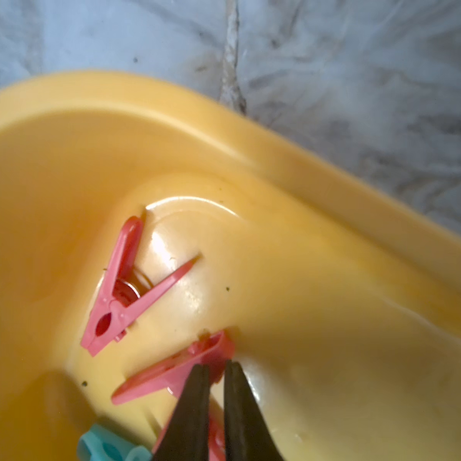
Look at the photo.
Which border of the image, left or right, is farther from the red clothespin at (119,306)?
Right

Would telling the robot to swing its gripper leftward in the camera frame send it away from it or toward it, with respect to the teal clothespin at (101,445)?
Toward it

